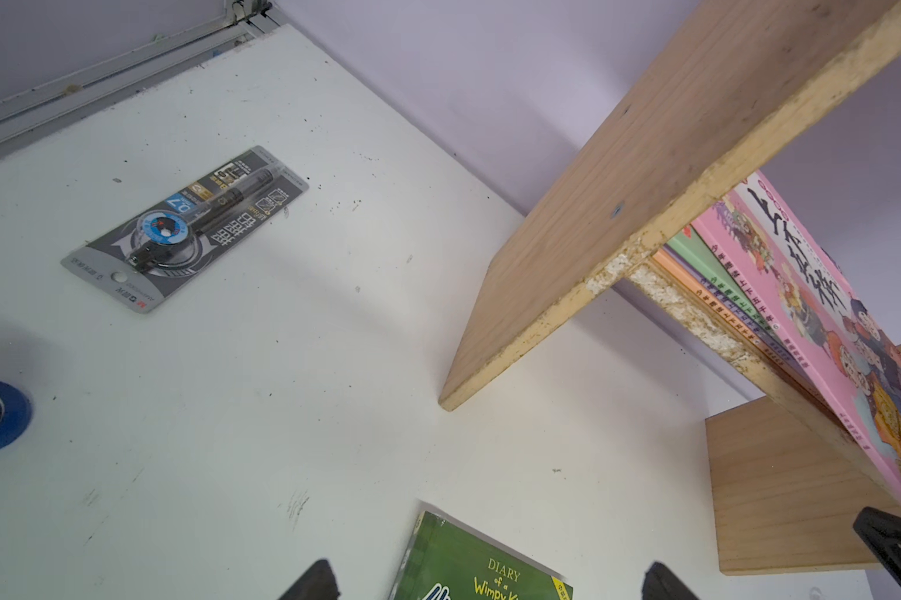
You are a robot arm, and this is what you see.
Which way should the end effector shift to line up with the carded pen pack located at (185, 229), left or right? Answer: left
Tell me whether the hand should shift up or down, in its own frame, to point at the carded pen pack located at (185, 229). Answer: up
